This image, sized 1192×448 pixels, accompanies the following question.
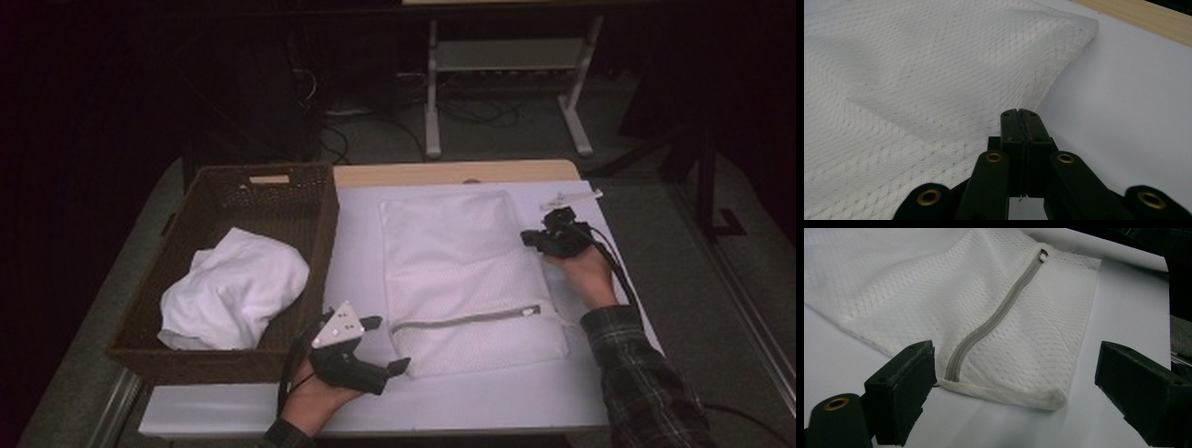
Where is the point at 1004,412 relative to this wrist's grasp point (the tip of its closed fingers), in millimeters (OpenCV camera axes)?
(-5, 46, 29)

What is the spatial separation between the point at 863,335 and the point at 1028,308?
0.163 meters

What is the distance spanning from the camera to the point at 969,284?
0.242m

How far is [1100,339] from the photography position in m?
0.207

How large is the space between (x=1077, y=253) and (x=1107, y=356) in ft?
1.012

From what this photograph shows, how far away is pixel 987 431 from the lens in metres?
0.132

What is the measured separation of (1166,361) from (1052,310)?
0.404 feet

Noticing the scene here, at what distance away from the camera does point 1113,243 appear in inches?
15.74

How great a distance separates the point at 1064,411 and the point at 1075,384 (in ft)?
0.091

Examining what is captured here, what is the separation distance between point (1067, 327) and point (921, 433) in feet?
0.544

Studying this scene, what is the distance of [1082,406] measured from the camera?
153mm

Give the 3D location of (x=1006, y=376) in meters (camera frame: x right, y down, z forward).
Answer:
(0.007, 0.031, 0.162)

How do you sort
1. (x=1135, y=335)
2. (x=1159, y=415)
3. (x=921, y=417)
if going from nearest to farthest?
(x=1159, y=415) < (x=921, y=417) < (x=1135, y=335)

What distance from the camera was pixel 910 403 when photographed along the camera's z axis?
0.071 m

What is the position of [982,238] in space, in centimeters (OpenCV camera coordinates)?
(-2.4, -15.8, 31.5)

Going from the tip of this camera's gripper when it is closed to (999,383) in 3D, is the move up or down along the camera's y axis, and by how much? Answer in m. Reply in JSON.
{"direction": "down", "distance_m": 0.028}

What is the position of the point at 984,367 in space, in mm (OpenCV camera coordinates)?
(-11, 24, 165)

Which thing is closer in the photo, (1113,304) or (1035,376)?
(1035,376)

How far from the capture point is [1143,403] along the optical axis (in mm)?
74

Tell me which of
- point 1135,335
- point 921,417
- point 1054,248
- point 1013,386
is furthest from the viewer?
point 1054,248

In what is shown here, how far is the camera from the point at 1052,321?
21.2 cm

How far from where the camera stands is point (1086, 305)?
244 millimetres

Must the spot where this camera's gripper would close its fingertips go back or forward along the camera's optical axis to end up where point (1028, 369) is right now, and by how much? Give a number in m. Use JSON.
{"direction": "forward", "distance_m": 0.053}

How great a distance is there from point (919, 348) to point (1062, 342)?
14.9 centimetres

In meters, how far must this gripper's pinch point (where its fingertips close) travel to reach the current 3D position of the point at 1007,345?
0.067

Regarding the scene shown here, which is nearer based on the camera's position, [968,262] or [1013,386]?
[1013,386]
